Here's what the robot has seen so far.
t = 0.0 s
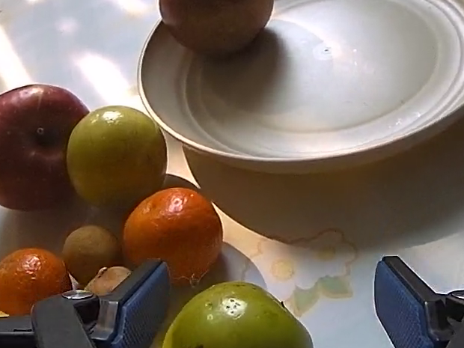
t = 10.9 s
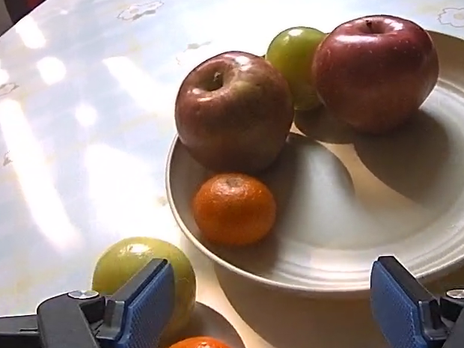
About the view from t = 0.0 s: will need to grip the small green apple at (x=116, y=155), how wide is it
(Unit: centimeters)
4.6 cm.

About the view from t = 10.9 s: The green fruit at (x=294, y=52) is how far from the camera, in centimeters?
32.3 cm.

